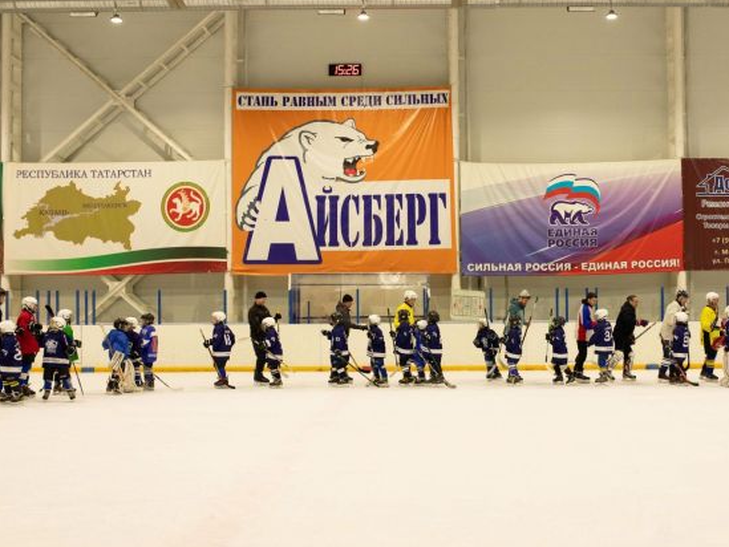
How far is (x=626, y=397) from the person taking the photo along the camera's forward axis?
11769 millimetres

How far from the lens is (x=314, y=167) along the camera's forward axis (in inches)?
835

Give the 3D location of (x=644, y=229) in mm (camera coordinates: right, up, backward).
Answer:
(6597, 1047, -20604)

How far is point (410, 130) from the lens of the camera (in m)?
21.2

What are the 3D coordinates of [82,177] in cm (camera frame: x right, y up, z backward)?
(-671, 230, -2154)

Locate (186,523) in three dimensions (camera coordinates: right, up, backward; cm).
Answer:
(-97, -136, -491)

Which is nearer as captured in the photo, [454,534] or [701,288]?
[454,534]

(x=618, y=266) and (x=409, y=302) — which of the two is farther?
(x=618, y=266)

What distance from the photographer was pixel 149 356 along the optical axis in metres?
14.5

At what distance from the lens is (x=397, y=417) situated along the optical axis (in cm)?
981

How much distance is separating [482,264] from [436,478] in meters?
14.9

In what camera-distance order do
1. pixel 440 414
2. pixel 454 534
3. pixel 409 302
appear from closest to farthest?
pixel 454 534 < pixel 440 414 < pixel 409 302

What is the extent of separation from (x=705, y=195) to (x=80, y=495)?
18185mm

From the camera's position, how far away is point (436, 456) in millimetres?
7051

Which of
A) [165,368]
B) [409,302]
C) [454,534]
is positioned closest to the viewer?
[454,534]

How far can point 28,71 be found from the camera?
22587mm

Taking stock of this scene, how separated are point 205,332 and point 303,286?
2644 millimetres

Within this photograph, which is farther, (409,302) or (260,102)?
(260,102)

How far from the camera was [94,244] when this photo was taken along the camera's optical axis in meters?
21.4

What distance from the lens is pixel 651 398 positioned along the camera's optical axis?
11.5 meters

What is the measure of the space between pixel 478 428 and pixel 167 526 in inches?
177

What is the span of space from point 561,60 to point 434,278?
6.29 m

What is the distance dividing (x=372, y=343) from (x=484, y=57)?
402 inches
